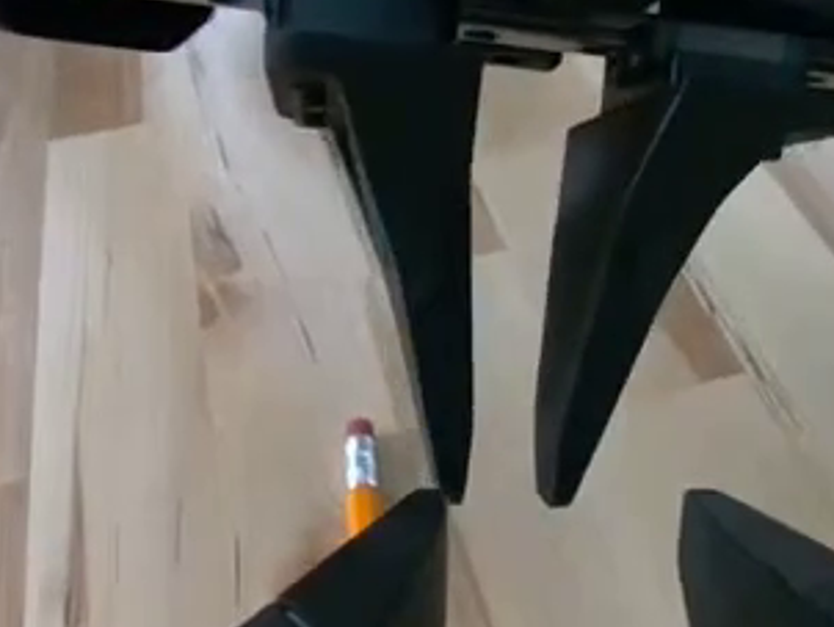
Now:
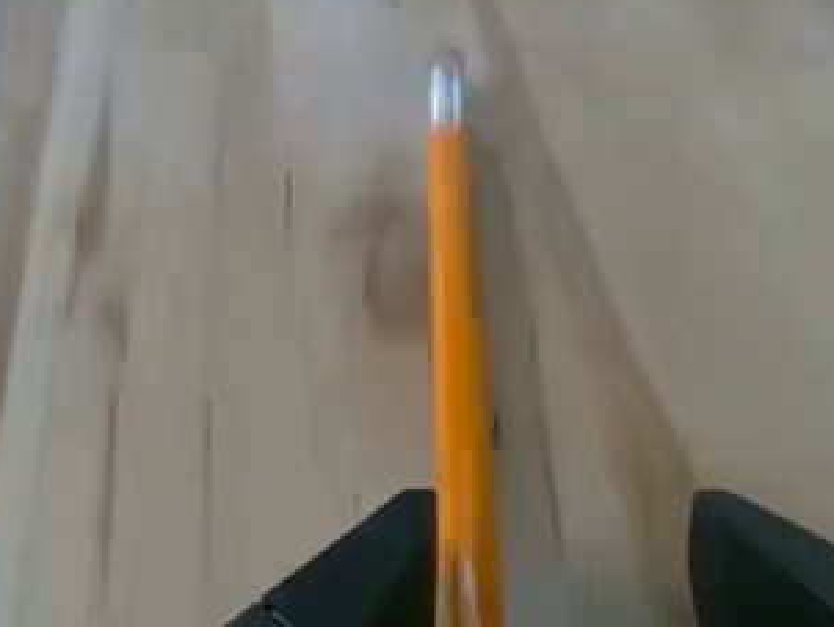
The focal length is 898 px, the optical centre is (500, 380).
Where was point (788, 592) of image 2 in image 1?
on the gripper
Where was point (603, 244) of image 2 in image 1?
[493, 592]
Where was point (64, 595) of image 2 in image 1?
out of view
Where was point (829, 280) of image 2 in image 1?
[670, 612]
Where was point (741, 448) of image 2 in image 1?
out of view
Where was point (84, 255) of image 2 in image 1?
out of view
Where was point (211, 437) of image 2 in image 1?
out of view
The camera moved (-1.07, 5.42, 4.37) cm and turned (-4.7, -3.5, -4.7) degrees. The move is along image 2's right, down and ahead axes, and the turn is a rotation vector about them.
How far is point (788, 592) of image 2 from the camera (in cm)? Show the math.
Same point in image 1: it moves with the camera, so can't triangulate
Depth ≈ 7.8 cm
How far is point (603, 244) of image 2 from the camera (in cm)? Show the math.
Same point in image 1: (493, 592)
Lens distortion: small
With the camera's turn undone = (493, 592) rotated by (4.7, 3.5, 4.7) degrees = (533, 517)
Disparity in y = 517 − 244 = 273 px
Pixels from centre = 517 − 380 = 137 px
Depth = (focal length × move down − pixels from centre × move ahead) ÷ disparity = (898 × 5.42 − 137 × 4.37) ÷ 273 = (4867.16 − 598.69) ÷ 273 = 4268.47 ÷ 273 = 15.6 cm
